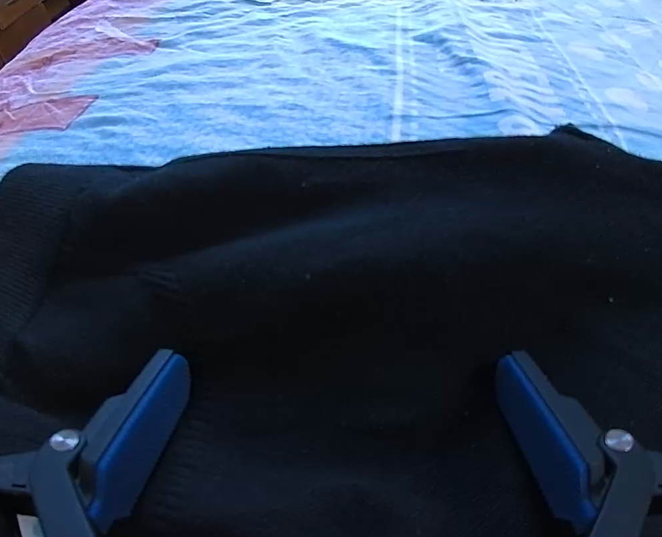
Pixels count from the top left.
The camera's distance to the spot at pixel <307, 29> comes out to twenty-seven centimetres.
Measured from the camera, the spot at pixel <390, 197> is thirteen centimetres away.
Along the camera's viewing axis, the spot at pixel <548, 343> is eleven centimetres out.
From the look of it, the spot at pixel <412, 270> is eleven centimetres from the camera.
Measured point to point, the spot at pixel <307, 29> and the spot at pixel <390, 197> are twenty-two centimetres apart.
